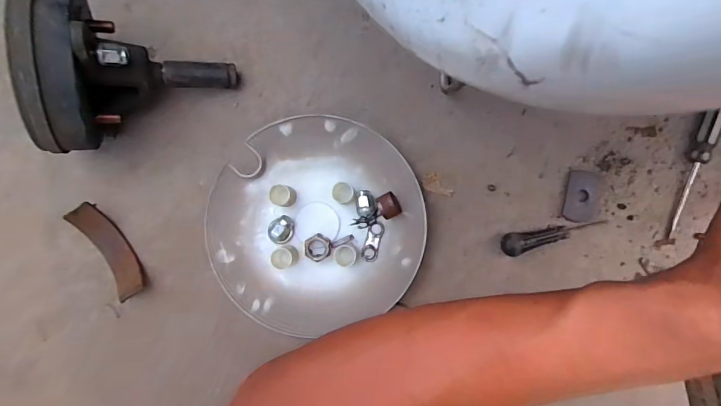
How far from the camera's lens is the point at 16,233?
54.6 centimetres

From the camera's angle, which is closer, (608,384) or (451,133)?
(608,384)

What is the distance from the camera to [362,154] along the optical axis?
0.515 m

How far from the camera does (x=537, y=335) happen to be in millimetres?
216

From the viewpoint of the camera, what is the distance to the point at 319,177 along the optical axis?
0.526 meters

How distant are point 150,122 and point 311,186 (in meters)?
0.203

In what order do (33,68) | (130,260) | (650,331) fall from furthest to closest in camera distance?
(130,260)
(33,68)
(650,331)

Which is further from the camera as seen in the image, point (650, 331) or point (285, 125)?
point (285, 125)

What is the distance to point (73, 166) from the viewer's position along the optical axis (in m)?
0.542

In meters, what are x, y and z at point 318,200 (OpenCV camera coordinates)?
(-0.050, -0.003, 0.527)

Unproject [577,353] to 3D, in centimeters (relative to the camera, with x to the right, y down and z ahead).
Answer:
(10.6, 7.3, 21.4)

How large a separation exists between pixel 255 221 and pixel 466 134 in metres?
0.272

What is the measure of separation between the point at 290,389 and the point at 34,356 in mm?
466

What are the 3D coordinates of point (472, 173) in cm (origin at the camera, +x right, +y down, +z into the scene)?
(13.3, -3.5, 52.3)

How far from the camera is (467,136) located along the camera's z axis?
0.522 m

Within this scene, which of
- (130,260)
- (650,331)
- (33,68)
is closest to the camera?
(650,331)

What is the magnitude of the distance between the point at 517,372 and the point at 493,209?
0.320m

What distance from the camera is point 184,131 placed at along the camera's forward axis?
528 mm

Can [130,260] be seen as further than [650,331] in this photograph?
Yes

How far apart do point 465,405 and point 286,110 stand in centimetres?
40.9

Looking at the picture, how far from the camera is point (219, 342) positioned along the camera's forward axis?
54.2cm

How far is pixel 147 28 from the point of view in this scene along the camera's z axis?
1.840 ft

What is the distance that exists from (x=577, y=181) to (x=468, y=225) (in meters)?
0.134
